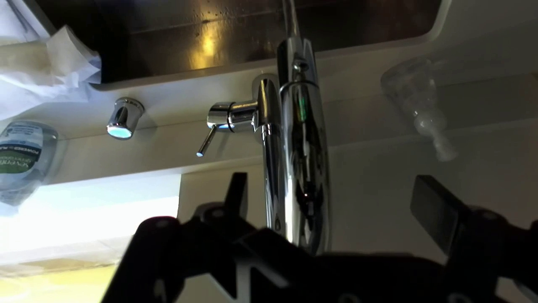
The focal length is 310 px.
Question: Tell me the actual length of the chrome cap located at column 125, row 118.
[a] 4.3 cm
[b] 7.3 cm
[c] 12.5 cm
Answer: b

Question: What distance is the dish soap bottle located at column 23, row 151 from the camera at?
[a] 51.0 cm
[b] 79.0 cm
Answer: a

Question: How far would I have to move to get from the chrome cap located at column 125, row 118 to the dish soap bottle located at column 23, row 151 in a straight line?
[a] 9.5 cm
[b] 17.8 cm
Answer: b

